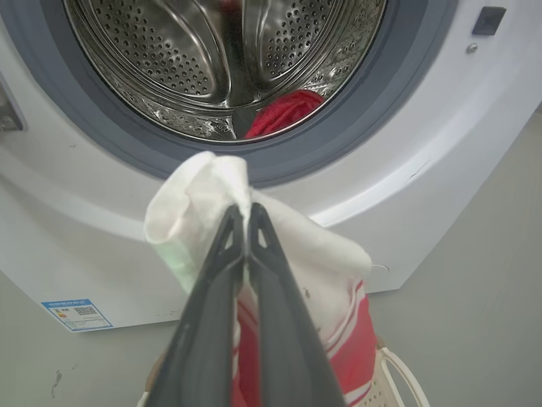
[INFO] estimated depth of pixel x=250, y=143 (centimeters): 36.2
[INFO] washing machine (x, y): x=457, y=130
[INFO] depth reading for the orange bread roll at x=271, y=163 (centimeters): not in view
